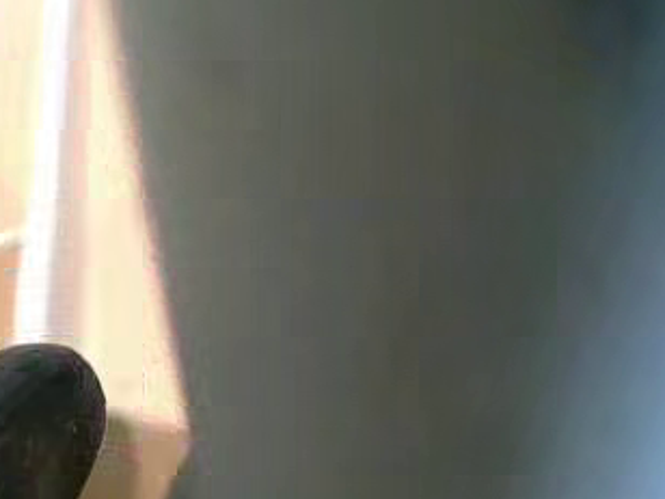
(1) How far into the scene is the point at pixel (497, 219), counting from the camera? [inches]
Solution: 2.1 in
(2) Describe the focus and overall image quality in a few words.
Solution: Very blurry, with visible compression artifacts.
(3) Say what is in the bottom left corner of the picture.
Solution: It is a dark, nearly black object with a rounded end, possibly a gripper fingertip.
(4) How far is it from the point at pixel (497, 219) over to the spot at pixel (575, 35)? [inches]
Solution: 0.4 in
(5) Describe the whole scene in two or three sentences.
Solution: A large, plain dark grey surface fills most of the view, fading to a bluish tone on the right. Along the left is a brightly lit strip of cream and orange tones with a whitish vertical band. A dark rounded object pokes into the bottom left corner.
